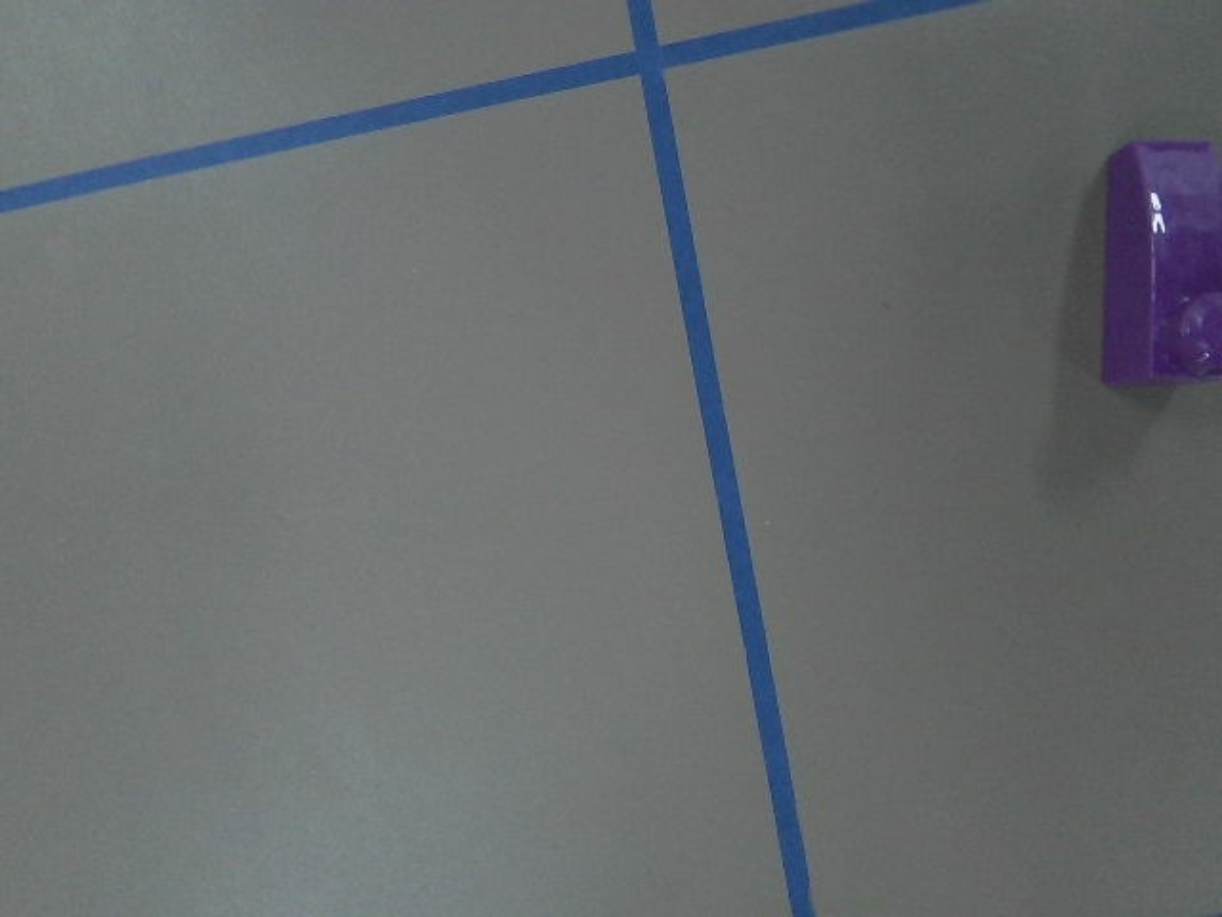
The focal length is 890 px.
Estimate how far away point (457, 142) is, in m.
0.380
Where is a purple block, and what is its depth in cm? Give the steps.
Position in the image: (1165, 186)
Opposite edges: (1161, 142), (1161, 383)
Apparent size = 383 - 142 = 241 px
True size ≈ 9.5 cm
Distance from the camera = focal length * true size / apparent size = 890 * 9.5 / 241 = 35.1 cm
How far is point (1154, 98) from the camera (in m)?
0.360
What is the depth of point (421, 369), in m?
0.384
